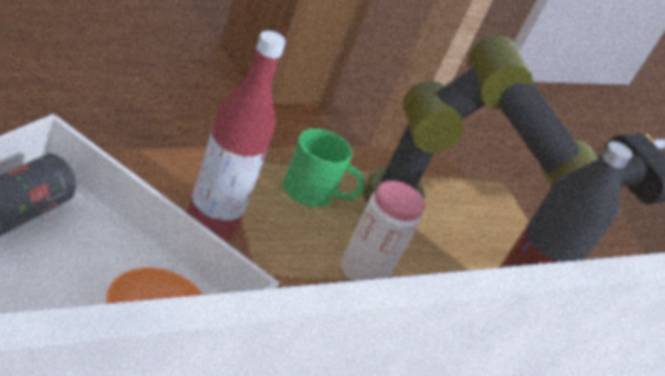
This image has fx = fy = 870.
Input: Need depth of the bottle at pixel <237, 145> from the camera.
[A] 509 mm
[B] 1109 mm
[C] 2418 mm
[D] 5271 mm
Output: B
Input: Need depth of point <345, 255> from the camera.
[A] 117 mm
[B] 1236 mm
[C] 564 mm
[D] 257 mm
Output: B
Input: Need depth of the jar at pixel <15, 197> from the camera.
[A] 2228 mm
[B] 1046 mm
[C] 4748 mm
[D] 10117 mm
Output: B
